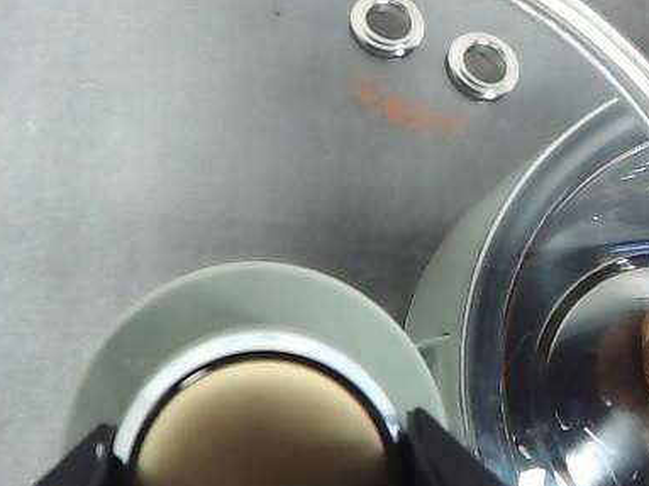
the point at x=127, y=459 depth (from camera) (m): 0.092
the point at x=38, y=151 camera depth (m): 0.426
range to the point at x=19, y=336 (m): 0.401
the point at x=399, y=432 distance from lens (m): 0.097
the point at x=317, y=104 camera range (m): 0.437
